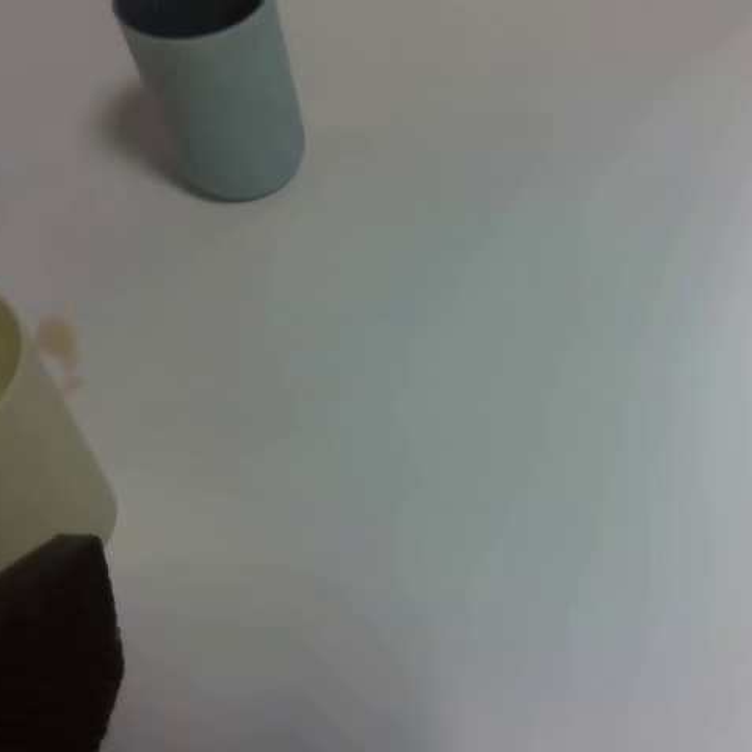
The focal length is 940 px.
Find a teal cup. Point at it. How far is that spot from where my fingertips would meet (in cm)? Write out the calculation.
Where the fingertips would meet: at (523, 624), depth: about 12.0 cm
Teal cup: at (210, 55), depth: about 39.0 cm
Ahead = object depth - fingertip depth = 39.0 - 12.0 = 27.0 cm
Right of the fingertips: about -11.8 cm
Down from the fingertips: about -16.4 cm
Straight-line distance = sqrt(ahead^2 + right^2 + down^2) = sqrt(27.0^2 + (-11.8)^2 + (-16.4)^2) = 33.7 cm
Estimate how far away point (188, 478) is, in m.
0.38
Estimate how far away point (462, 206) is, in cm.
46.8
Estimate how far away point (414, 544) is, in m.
0.36
